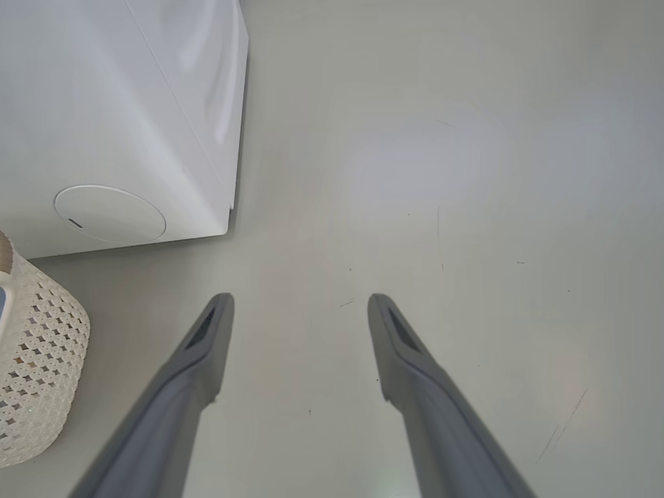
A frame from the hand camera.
Operator: The big white boxy washing machine at [54, 104] or pixel [146, 351], farther from camera?
Robot: pixel [146, 351]
Operator: What distance is the basket at [48, 353] from the camera at? [cm]
Robot: 29.3 cm
Operator: Which is nearer to us in this shot, pixel [275, 242] or pixel [286, 74]?
Robot: pixel [275, 242]
Operator: Tell me the distance from the viewpoint to pixel [342, 256]. [cm]
Robot: 36.7 cm
